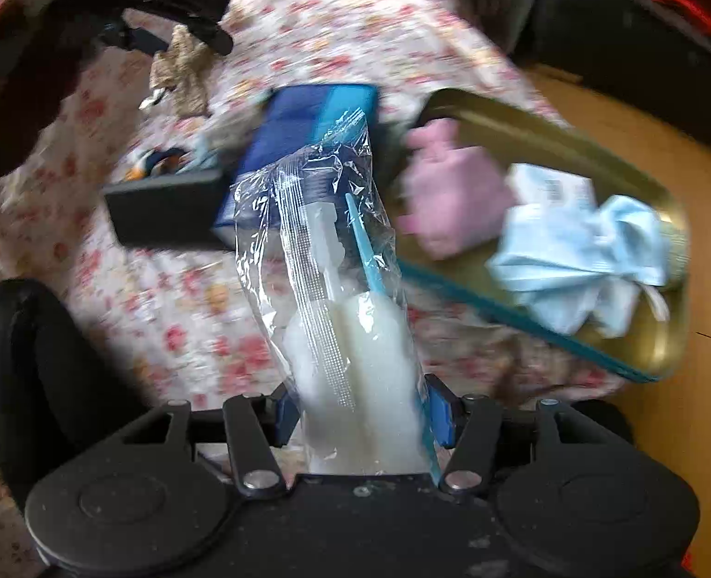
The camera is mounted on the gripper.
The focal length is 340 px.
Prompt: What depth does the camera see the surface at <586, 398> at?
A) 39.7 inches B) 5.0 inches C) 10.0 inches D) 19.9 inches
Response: C)

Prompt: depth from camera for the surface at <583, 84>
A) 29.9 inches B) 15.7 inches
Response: A)

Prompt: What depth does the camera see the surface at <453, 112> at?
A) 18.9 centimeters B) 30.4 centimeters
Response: B)

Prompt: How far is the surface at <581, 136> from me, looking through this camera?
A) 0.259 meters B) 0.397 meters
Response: A)

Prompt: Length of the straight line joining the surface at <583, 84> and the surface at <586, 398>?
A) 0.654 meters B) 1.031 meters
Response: B)

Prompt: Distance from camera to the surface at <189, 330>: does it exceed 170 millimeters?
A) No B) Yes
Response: B)

